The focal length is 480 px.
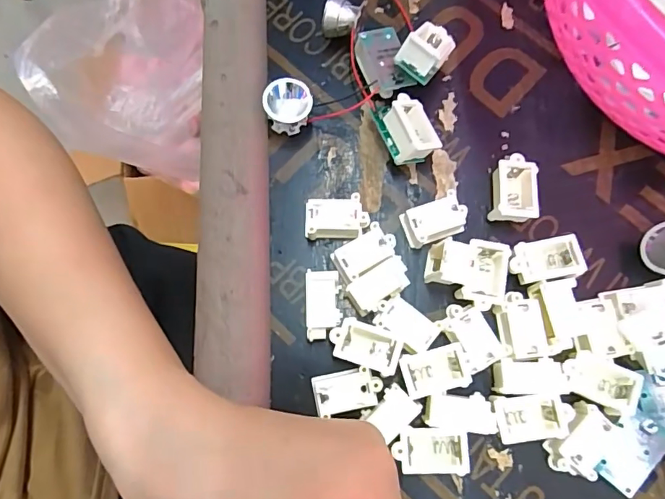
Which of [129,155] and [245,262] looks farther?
[129,155]

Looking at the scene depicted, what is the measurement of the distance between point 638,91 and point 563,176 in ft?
0.207

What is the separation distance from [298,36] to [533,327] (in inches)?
7.25

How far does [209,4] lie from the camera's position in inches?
9.82

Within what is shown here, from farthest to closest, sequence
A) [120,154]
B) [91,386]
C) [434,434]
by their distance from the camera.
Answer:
[120,154] > [434,434] > [91,386]

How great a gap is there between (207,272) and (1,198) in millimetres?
106

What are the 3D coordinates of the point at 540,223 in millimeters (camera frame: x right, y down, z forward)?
(98, -13, 231)

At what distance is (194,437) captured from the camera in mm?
150

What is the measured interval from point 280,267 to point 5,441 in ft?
0.555

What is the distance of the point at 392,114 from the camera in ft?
0.741

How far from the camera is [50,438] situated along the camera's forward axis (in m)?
0.258

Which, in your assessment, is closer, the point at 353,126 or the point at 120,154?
the point at 353,126

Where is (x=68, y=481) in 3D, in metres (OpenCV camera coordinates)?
(-0.140, 0.123, 0.254)

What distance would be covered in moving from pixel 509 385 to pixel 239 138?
16.3cm

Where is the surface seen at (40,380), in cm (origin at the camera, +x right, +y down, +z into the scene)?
(-16.7, 7.4, 27.2)

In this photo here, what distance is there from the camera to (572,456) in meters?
0.196

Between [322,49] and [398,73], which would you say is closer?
[398,73]

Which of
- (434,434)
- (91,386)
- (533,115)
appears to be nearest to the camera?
(91,386)

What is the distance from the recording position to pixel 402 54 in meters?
0.221

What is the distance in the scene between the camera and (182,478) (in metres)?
0.141

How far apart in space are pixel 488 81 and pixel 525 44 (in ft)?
0.097

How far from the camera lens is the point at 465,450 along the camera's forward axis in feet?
0.640

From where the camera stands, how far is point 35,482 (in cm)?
25.3
